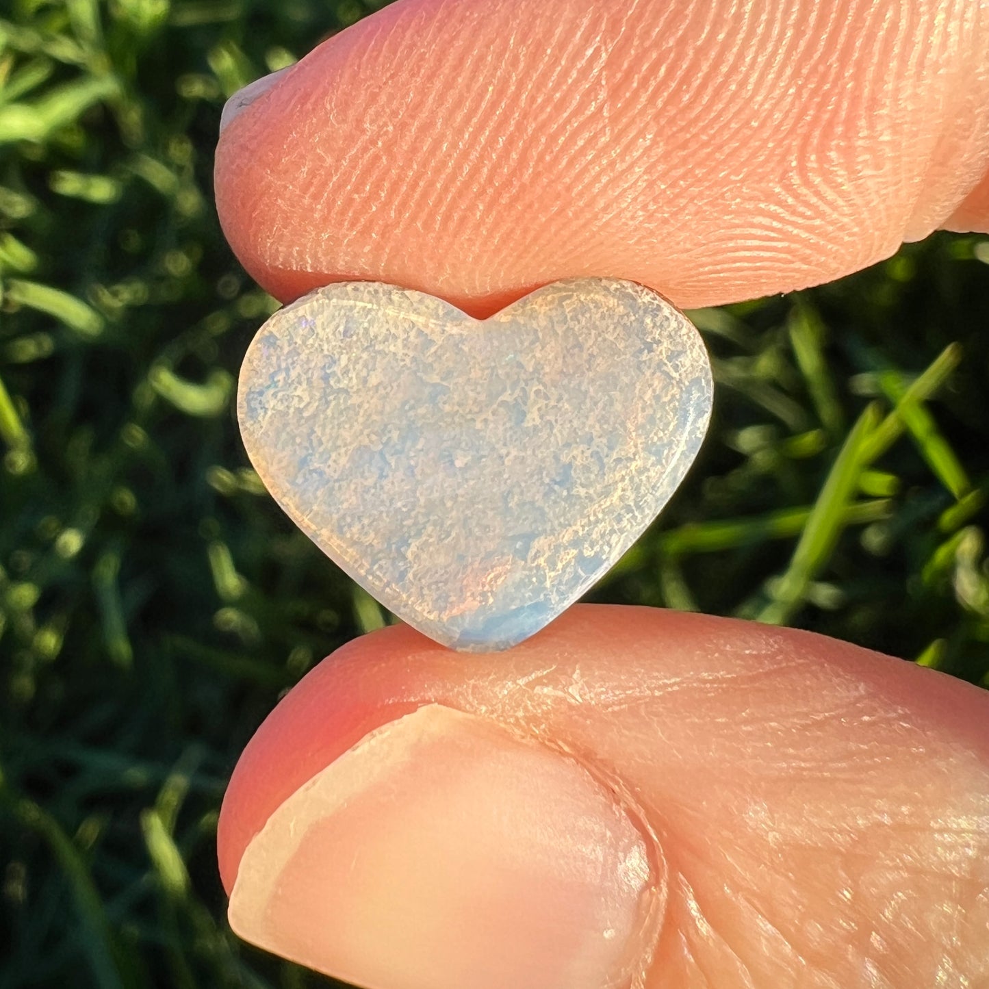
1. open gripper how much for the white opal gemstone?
0.015 meters.
